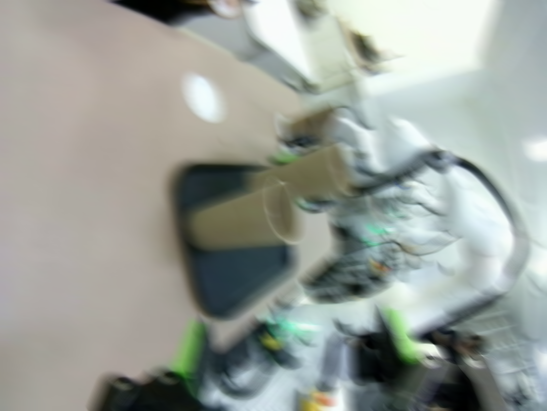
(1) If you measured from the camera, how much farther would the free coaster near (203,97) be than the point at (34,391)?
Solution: 0.364 m, approximately.
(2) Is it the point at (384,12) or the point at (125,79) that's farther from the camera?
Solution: Probably the point at (384,12).
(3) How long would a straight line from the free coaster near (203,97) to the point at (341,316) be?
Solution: Straight line: 0.743 m.
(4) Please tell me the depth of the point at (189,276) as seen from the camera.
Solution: Somewhere near 0.456 m.
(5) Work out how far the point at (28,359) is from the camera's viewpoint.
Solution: The depth is 0.213 m.
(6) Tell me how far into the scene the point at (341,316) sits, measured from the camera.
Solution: Close to 0.923 m.
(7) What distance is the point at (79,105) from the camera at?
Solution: It's roughly 0.328 m from the lens.
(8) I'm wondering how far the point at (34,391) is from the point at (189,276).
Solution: About 0.287 m.
